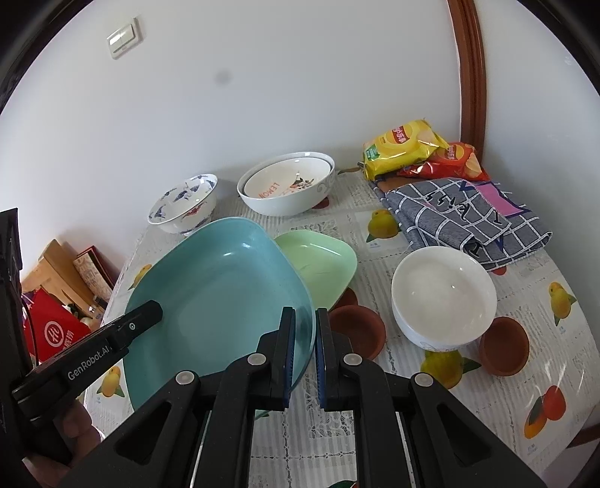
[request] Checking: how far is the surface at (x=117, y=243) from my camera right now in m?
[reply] 0.606
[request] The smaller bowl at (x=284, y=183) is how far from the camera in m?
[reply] 0.501
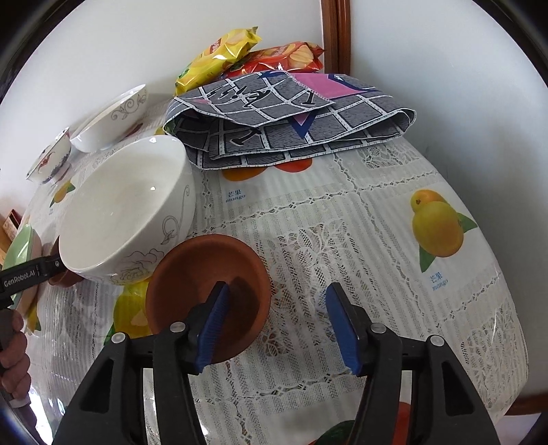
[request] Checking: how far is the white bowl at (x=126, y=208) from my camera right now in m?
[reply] 0.151
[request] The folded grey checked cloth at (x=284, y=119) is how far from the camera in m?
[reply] 0.191
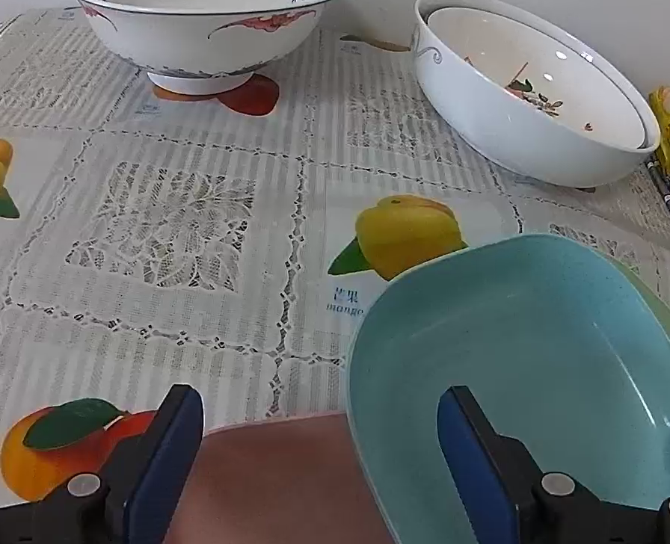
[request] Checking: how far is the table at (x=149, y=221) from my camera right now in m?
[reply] 0.206
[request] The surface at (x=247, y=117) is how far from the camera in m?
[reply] 0.264
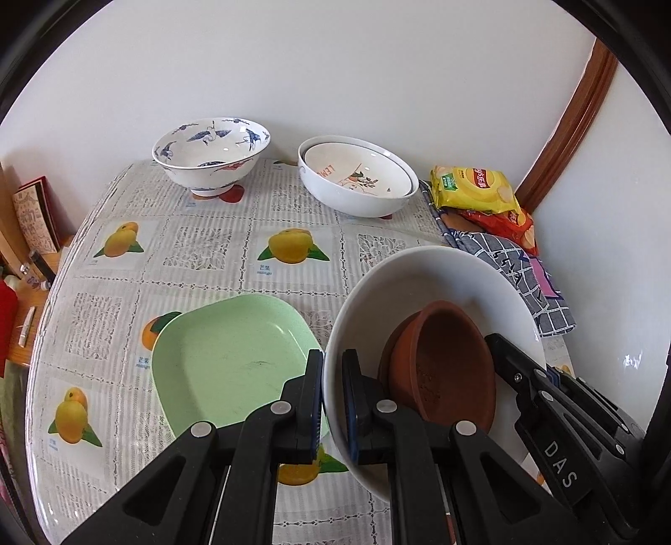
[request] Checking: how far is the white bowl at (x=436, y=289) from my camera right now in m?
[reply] 0.132
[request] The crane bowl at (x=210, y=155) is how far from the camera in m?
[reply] 0.366
